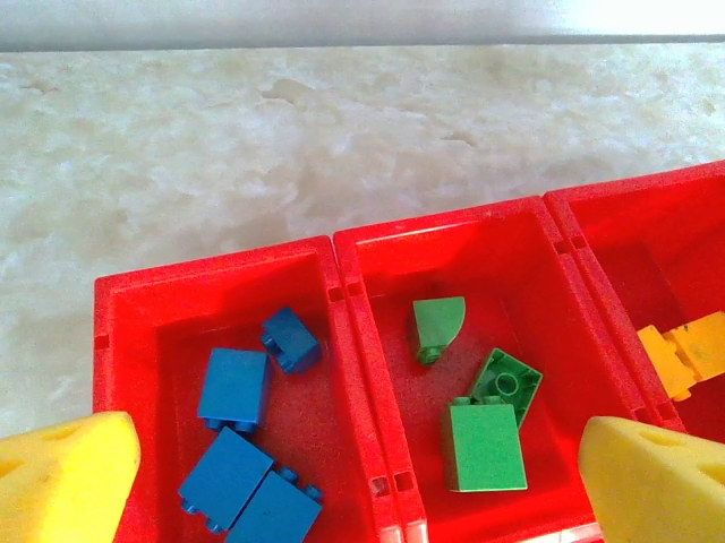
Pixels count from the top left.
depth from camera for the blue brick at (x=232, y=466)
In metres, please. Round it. The range from the camera to the blue brick at (x=232, y=466) is 0.23 m.
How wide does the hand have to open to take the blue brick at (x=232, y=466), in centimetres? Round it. The true width of the blue brick at (x=232, y=466) is 3 cm.
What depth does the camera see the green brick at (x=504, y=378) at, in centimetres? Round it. In this image, the depth of the green brick at (x=504, y=378) is roughly 26 cm.
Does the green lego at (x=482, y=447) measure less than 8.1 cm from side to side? yes
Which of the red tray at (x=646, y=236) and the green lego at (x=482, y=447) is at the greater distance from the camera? Checking the red tray at (x=646, y=236) against the green lego at (x=482, y=447), the farther from the camera turns out to be the red tray.
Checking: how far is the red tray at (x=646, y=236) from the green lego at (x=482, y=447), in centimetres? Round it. As the crow flies, the red tray at (x=646, y=236) to the green lego at (x=482, y=447) is 21 cm.
